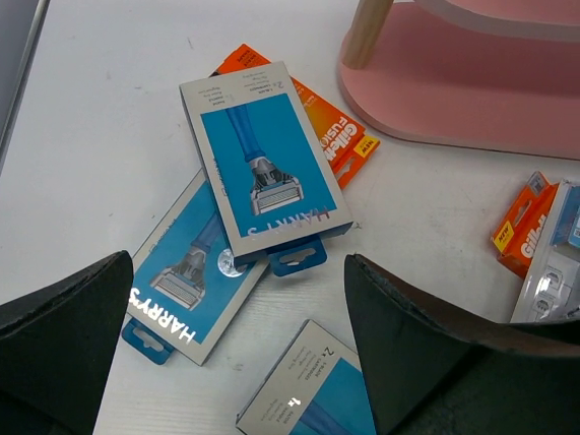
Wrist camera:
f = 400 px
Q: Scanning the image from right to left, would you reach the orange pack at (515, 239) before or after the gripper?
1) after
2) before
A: 2)
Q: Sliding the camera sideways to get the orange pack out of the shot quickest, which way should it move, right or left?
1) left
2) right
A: 1)
